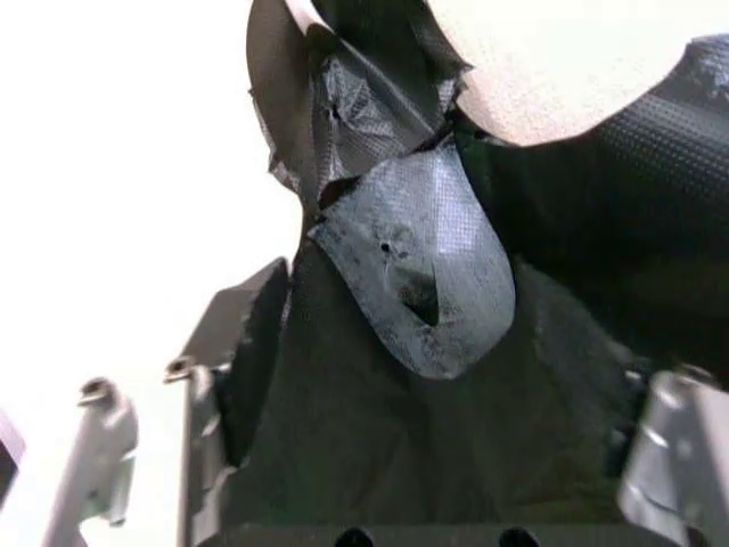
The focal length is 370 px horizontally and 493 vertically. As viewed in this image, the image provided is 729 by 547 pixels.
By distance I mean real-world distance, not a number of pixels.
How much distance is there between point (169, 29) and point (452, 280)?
0.177 meters

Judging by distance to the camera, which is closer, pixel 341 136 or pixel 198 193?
pixel 341 136

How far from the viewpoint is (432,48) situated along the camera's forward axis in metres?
0.114

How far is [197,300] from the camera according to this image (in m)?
0.250

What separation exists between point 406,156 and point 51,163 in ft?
0.960

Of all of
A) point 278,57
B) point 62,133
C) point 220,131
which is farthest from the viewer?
point 62,133

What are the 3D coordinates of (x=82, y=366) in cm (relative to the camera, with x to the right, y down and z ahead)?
(-27.1, 6.7, 35.5)

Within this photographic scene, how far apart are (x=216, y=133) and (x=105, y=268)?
0.159m

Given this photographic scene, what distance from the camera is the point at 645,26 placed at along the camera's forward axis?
110 mm

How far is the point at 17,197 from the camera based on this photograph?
311 millimetres

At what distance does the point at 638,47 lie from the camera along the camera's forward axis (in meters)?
0.112

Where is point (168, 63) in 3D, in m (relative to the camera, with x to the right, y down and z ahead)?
(-0.105, -0.086, 0.199)

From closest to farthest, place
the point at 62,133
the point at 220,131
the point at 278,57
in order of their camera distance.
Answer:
the point at 278,57 < the point at 220,131 < the point at 62,133

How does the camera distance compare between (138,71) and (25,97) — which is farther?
(25,97)

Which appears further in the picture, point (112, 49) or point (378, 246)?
point (112, 49)

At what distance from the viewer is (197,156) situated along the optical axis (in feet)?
0.692

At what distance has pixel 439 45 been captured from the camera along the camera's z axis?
0.116 meters

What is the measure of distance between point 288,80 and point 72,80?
212mm

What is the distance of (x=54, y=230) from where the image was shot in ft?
0.991

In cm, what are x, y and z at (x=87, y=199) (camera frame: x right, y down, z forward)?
(-20.2, -4.1, 27.0)

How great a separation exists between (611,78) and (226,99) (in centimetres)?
16.9

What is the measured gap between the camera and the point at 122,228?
0.262 meters
